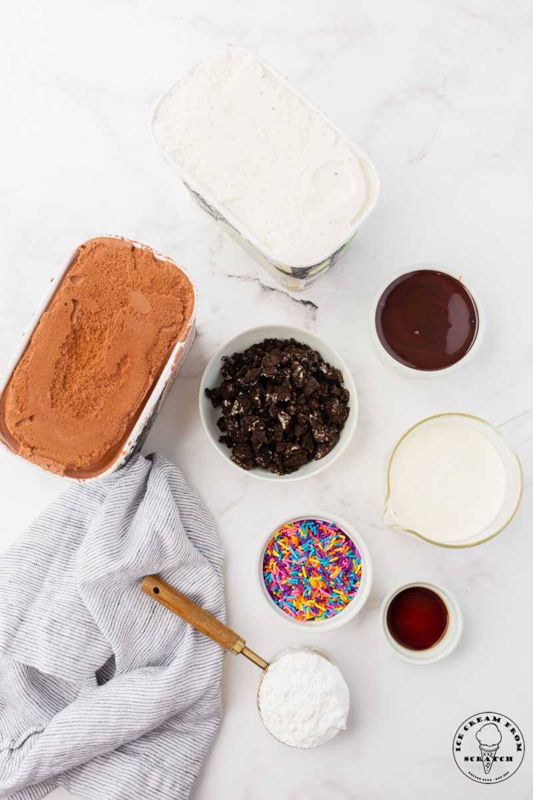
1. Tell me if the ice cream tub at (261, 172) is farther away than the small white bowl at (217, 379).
No.
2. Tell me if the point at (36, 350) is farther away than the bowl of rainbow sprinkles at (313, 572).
No.
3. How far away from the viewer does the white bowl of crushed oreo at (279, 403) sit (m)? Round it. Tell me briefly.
I'd say 0.51 m.
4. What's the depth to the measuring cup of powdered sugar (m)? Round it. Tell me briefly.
Its depth is about 0.51 m.
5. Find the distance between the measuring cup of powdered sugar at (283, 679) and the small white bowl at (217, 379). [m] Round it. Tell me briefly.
It's about 0.24 m.
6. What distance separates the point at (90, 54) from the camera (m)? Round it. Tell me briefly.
Depth: 0.58 m.
